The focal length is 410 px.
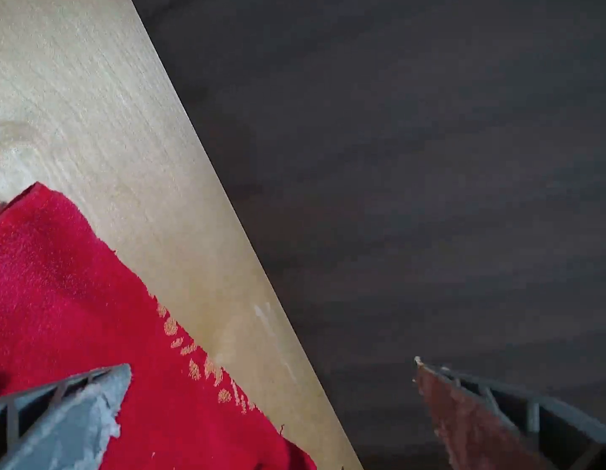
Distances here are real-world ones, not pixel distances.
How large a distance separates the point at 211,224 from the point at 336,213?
25.79 inches

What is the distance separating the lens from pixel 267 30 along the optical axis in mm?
826

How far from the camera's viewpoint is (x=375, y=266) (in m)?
1.028

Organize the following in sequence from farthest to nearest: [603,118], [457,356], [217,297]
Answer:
1. [457,356]
2. [603,118]
3. [217,297]

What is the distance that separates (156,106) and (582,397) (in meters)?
1.293

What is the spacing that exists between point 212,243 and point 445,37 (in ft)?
2.183

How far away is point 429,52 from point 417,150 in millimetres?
196

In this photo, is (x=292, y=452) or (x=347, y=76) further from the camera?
(x=347, y=76)

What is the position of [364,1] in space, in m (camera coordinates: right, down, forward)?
(0.118, -0.445, 0.767)

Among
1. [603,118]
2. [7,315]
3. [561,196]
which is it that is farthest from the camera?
[561,196]

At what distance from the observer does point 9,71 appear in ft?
0.676

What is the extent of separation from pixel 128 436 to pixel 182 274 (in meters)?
0.127

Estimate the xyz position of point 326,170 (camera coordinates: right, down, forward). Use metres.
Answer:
(0.055, -0.150, 0.949)

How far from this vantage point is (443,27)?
0.761 metres

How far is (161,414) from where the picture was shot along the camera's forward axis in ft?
0.759

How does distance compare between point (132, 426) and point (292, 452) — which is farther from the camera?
point (292, 452)

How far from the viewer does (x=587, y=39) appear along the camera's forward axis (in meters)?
0.706

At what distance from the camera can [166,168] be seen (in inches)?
12.52

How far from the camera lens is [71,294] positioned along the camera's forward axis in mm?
192

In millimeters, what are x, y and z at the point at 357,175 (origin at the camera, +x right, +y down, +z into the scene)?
(126, -137, 938)

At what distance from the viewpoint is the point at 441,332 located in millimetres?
1064

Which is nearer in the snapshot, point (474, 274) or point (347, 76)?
point (347, 76)

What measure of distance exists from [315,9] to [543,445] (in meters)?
0.863
